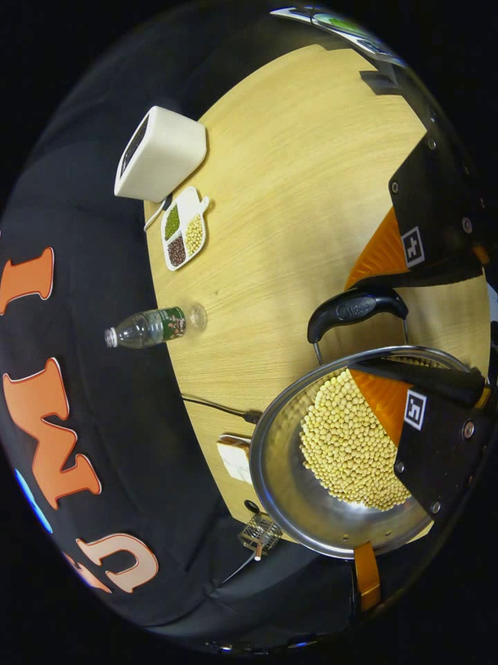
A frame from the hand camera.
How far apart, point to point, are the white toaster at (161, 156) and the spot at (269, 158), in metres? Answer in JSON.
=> {"estimate_m": 0.229}
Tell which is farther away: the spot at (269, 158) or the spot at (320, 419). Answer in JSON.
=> {"estimate": "spot at (269, 158)"}
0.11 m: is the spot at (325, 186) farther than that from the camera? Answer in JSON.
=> {"estimate": true}
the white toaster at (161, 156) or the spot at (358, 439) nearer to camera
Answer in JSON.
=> {"estimate": "spot at (358, 439)"}
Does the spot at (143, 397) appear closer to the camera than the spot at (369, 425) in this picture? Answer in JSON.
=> {"estimate": false}
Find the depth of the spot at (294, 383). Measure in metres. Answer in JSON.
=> {"estimate_m": 0.144}
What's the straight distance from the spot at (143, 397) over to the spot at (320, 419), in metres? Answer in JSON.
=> {"estimate_m": 0.529}
